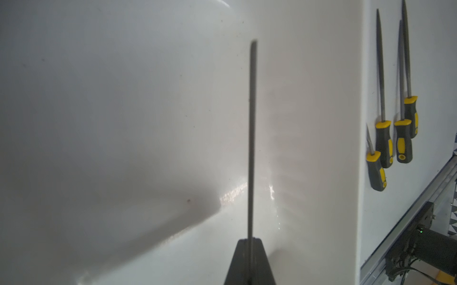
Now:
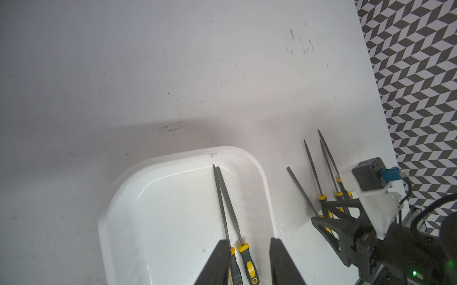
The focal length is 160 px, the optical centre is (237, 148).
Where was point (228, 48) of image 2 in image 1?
out of view
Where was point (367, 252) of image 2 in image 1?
moved
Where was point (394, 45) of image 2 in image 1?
out of view
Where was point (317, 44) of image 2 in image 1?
out of view
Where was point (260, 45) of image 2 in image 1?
out of view
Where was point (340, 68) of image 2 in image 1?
out of view
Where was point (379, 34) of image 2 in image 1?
out of view
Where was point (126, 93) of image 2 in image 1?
out of view
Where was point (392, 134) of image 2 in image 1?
out of view
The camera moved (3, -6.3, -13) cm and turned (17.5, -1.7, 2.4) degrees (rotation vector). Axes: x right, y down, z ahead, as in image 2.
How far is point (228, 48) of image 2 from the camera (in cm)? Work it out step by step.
In image 1: out of view, so can't triangulate
Depth by eye ≈ 29.7 cm
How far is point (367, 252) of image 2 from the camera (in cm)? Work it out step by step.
In image 1: it moved, so can't triangulate
Depth by eye ≈ 20.2 cm
